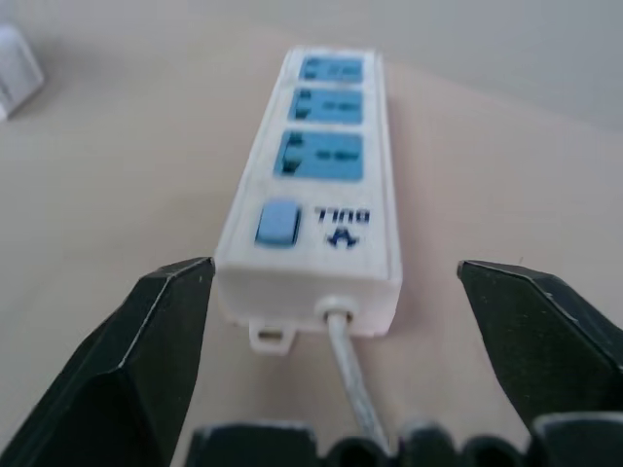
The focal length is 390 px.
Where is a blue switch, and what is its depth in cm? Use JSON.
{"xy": [276, 223], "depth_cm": 12.8}
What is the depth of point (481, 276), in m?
0.092
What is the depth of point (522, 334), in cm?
7.6
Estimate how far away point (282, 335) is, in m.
0.140
